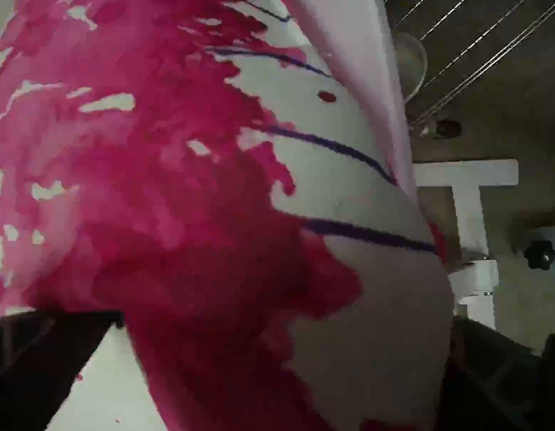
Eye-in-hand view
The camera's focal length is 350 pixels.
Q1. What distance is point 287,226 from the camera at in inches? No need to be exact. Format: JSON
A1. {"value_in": 3}

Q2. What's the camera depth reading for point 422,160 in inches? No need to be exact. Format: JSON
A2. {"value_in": 36}

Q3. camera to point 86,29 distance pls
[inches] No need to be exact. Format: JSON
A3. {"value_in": 4}

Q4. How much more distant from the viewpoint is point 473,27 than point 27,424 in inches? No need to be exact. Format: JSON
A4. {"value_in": 28}

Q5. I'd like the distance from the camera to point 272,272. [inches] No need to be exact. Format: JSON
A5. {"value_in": 3}

